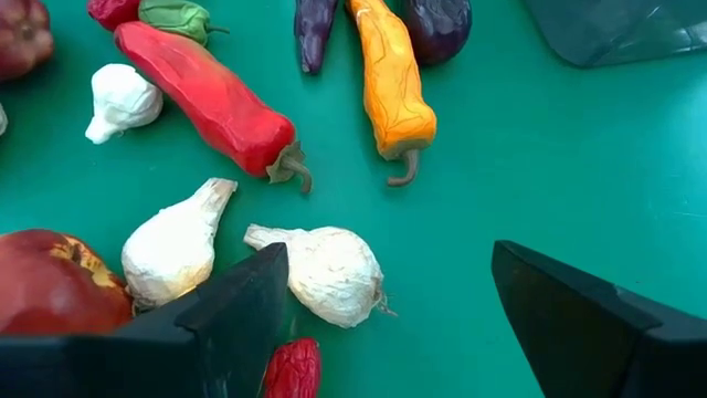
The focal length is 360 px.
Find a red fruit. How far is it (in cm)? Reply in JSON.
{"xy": [50, 282], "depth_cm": 11.8}
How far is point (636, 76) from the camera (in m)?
0.26
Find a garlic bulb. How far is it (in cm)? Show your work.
Position in the image: (326, 271)
Opposite edges: (294, 296), (359, 237)
Size in the image = sqrt((359 - 294)^2 + (296 - 237)^2) = 88 px
True size: about 3.8 cm
Distance from the camera = focal length * true size / size in the image = 360 * 3.8 / 88 = 15.5 cm
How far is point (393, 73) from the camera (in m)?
0.20
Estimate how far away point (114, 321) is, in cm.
13.1
